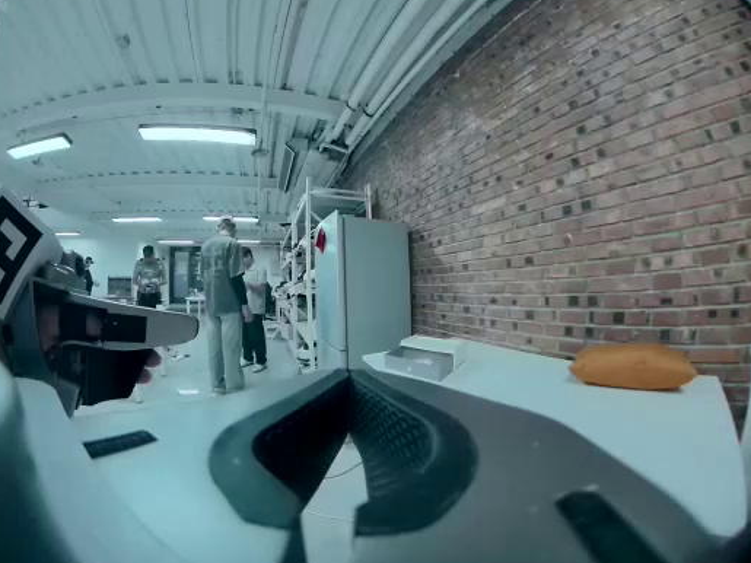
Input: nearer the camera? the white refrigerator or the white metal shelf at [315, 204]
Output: The white refrigerator
